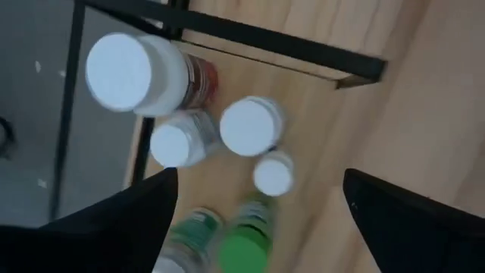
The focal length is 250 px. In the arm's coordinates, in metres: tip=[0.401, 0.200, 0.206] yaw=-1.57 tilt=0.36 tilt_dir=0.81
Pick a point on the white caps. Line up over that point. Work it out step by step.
White caps: at (250, 127)
Where the gripper would land: (294, 141)
Gap right in the image ≈ -0.026 m
Gap up in the image ≈ 0.020 m
Image right, in the arm's axes = (cos(yaw), sin(yaw)) = (cos(-1.57), sin(-1.57)) = (0.001, -1.000)
Image up, in the arm's axes = (-sin(yaw), cos(yaw)) = (1.000, 0.001)
Move = gap right * image right + gap up * image up = -0.026 * (0.001, -1.000) + 0.020 * (1.000, 0.001) = (0.020, 0.026) m
Target = tip + move = (0.401, 0.200) + (0.020, 0.026) = (0.421, 0.226) m
Length of the move = sqrt(0.020^2 + 0.026^2) = 0.033 m
Lined up before the move (within 0.02 m)? 0.033 >= 0.02, so no
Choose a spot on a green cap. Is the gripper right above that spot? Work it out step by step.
Green cap: at (244, 250)
Where the gripper would land: (294, 141)
Gap right in the image ≈ -0.032 m
Gap up in the image ≈ -0.080 m
Image right, in the arm's axes = (cos(yaw), sin(yaw)) = (cos(-1.57), sin(-1.57)) = (0.001, -1.000)
Image up, in the arm's axes = (-sin(yaw), cos(yaw)) = (1.000, 0.001)
Move = gap right * image right + gap up * image up = -0.032 * (0.001, -1.000) + (-0.080) * (1.000, 0.001) = (-0.080, 0.032) m
Target = tip + move = (0.401, 0.200) + (-0.080, 0.032) = (0.321, 0.232) m
Length of the move = sqrt((-0.080)^2 + 0.032^2) = 0.086 m
Lined up (within 0.02 m)? 0.086 >= 0.02, so no
